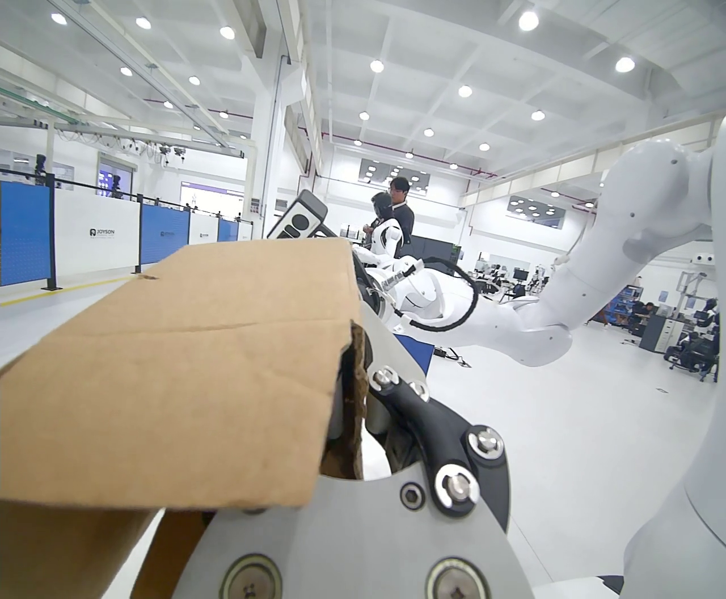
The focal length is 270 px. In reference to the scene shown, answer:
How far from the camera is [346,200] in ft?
24.509

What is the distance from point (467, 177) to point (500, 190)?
3.159ft

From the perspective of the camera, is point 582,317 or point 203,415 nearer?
point 203,415

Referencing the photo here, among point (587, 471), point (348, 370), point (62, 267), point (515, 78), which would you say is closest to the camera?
point (348, 370)

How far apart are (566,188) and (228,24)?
27.143ft

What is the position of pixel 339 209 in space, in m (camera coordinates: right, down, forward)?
(-0.370, -2.680, 7.480)

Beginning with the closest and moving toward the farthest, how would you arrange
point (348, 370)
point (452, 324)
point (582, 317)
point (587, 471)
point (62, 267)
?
point (348, 370)
point (452, 324)
point (582, 317)
point (587, 471)
point (62, 267)

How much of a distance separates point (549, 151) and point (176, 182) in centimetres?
928.6

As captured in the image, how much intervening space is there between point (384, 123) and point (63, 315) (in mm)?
7673

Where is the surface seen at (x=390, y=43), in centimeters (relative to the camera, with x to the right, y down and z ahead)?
(68.6, -482.3, 470.8)

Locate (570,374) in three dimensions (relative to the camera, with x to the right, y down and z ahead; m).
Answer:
(2.651, 0.818, 3.191)

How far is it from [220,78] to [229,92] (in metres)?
0.377

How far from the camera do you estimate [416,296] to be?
14.00 inches

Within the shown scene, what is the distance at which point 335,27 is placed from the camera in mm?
4598

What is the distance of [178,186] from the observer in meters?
6.428

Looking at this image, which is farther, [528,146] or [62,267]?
[528,146]

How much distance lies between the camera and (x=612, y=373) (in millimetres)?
3423

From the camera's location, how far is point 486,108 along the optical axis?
573.0cm

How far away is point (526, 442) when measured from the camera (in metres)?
1.803

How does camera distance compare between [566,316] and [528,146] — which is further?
[528,146]

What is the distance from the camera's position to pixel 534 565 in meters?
0.986

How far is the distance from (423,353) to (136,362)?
1.227 metres

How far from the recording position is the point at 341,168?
749.8 cm
